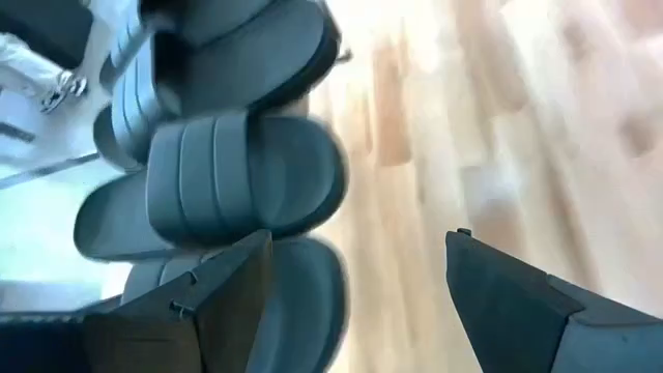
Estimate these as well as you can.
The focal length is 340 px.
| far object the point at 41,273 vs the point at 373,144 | The point at 41,273 |
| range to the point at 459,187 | 35.7 cm |
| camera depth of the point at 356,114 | 44.2 cm |
